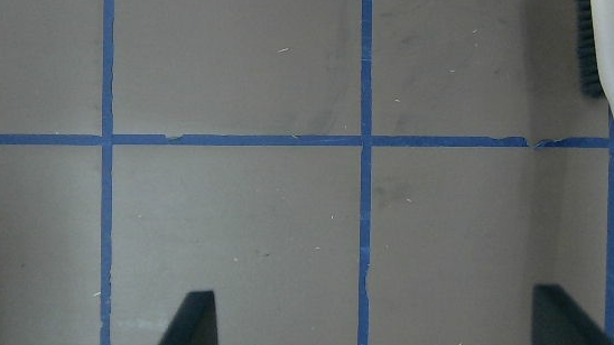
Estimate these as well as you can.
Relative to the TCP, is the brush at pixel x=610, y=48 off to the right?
Yes
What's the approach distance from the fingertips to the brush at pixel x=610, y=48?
Close to 29.4 centimeters.
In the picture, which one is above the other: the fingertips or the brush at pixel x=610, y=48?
In the picture, the brush at pixel x=610, y=48 is above the fingertips.
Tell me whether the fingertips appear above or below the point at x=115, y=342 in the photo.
In the photo, the fingertips are above the point at x=115, y=342.
